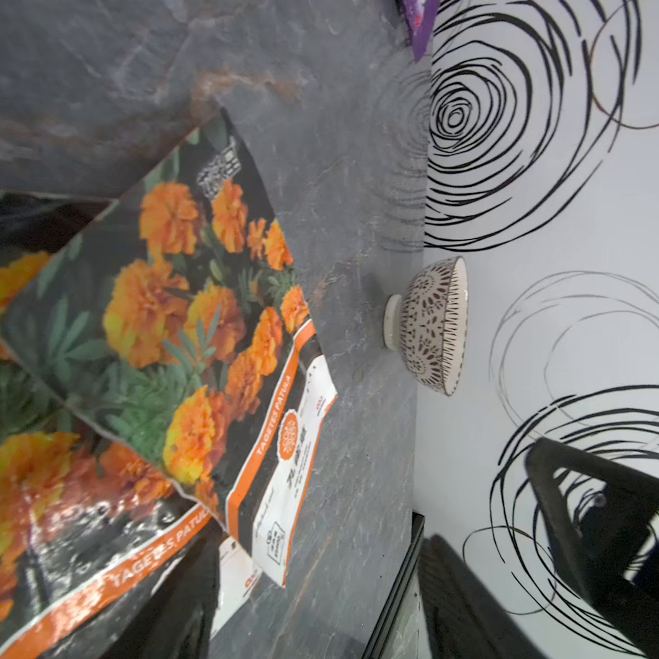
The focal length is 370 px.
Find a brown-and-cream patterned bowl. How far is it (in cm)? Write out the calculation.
Pixel: (425, 319)
Edge pixels: (421, 382), (429, 265)
Size in pixels = √((429 - 421)² + (382 - 265)²) = 117 px
Actual size ≈ 9.0 cm
Depth = focal length × actual size / size in pixels = 370 × 9.0 / 117 = 28.5 cm
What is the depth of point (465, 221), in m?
0.465
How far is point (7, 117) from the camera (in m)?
0.088
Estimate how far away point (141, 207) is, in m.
0.102
